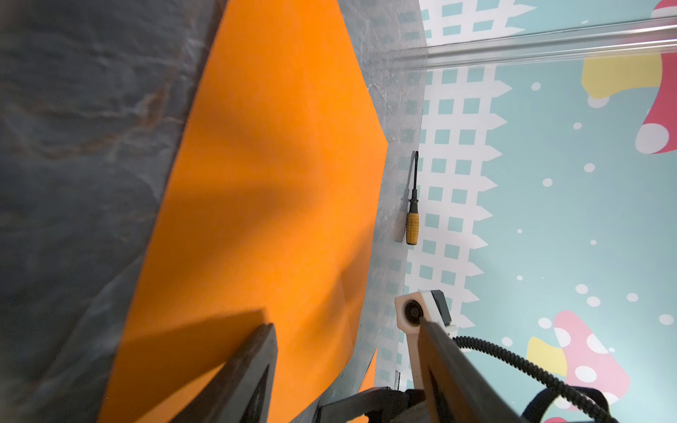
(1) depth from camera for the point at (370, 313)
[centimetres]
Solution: 26.3 centimetres
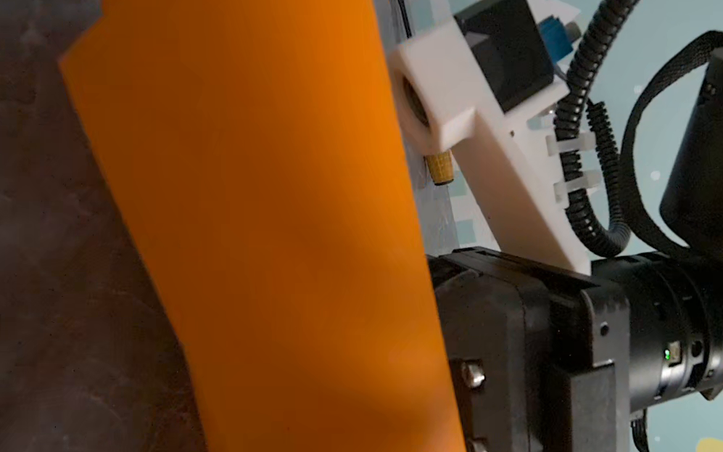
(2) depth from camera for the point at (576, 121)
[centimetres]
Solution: 16.0 centimetres
